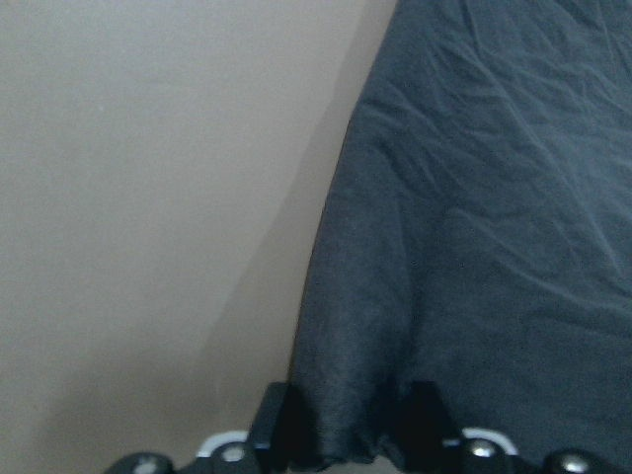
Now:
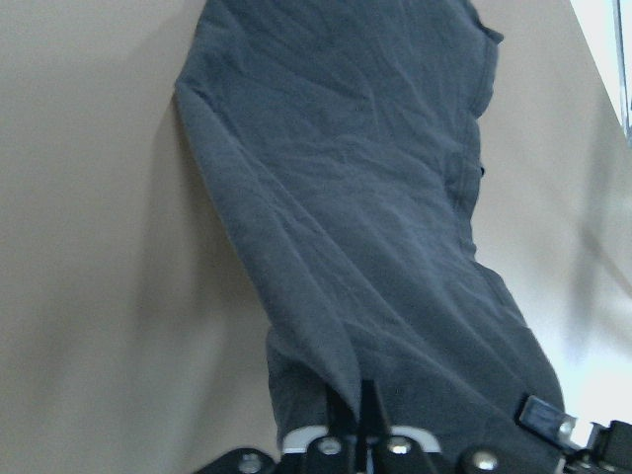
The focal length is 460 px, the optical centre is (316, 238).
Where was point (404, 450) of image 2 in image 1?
on the gripper
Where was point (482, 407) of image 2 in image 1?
out of view
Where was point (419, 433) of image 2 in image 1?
on the gripper
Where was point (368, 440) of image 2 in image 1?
on the gripper
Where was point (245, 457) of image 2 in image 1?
on the gripper
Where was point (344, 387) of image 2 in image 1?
moved
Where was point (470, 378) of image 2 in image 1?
out of view
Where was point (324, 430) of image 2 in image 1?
on the gripper
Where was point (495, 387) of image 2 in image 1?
out of view
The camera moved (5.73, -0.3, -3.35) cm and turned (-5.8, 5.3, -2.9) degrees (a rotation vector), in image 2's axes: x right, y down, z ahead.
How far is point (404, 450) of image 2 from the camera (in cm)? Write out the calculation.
Same point in image 1: it moves with the camera, so can't triangulate
Depth by eye ≈ 10.4 cm
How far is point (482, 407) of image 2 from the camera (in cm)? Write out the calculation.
Same point in image 1: out of view, so can't triangulate
Depth by eye ≈ 27.1 cm
